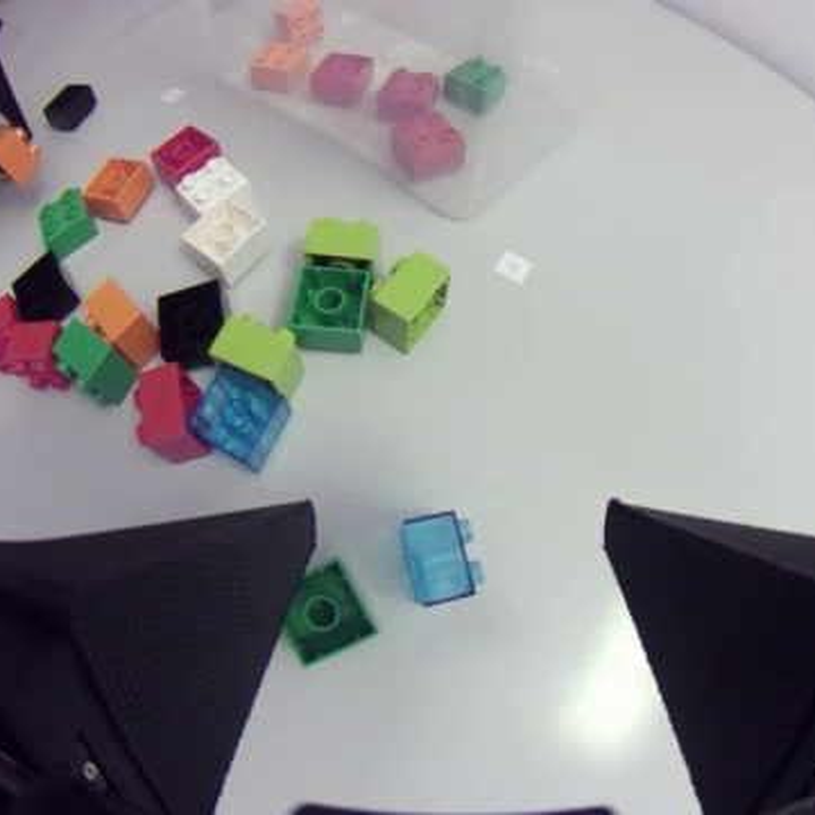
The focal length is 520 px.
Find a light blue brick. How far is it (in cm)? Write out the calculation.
Position in the image: (438, 555)
Edge pixels: (404, 565), (468, 552)
Apparent span = sqrt((468 - 404)^2 + (565 - 552)^2) = 65 px
Actual span ≈ 2.3 cm
Distance = focal length * actual span / apparent span = 520 * 2.3 / 65 = 18.4 cm
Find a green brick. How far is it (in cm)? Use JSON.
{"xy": [329, 612], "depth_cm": 17.3}
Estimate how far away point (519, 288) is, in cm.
25.3
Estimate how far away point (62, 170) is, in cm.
25.2
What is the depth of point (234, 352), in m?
0.188
